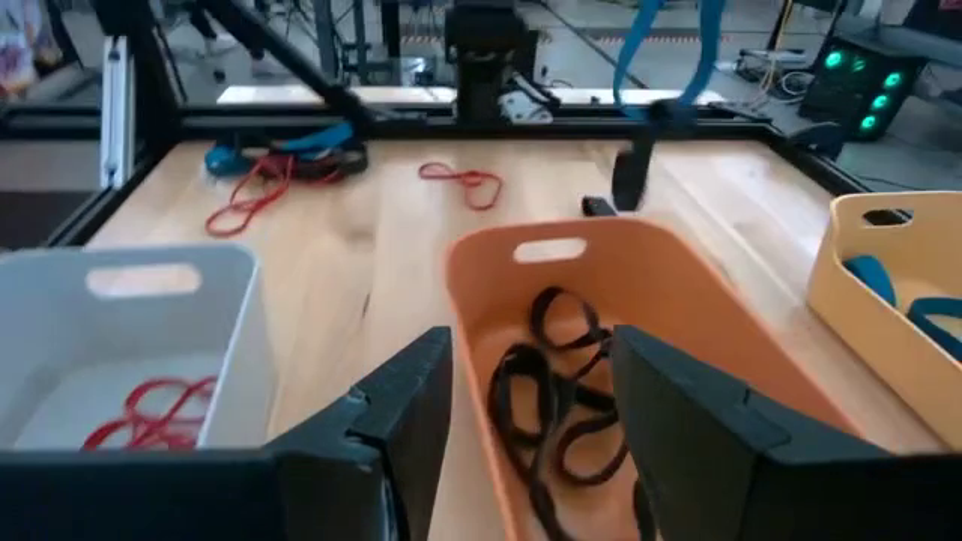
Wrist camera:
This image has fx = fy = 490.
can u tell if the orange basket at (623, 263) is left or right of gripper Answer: Right
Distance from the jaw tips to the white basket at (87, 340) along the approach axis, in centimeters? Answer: 15 cm
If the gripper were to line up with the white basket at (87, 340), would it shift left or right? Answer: Left
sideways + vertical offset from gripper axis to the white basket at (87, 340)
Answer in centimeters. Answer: Left by 24 cm and down by 8 cm
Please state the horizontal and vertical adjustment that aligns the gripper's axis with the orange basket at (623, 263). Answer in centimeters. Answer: Right by 8 cm and down by 5 cm
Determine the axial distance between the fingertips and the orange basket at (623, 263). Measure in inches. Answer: 8 in
